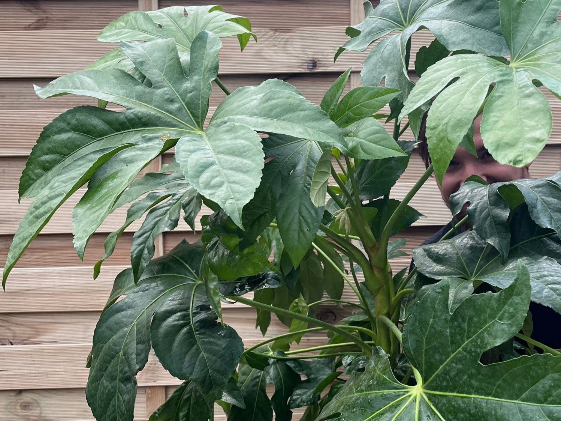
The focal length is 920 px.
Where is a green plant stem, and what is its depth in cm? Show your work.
Pixel: (307, 320)
Edges: (235, 296), (370, 350)
Apparent size = √((370 - 235)² + (350 - 296)²) = 145 px
Physical size ≈ 21.6 cm
Distance from the camera = focal length × physical size / apparent size = 920 × 21.6 / 145 = 137.0 cm
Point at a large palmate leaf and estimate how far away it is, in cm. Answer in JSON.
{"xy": [560, 72], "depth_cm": 108.2}
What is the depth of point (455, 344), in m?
1.14
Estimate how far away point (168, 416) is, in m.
1.45
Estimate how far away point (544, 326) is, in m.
1.60
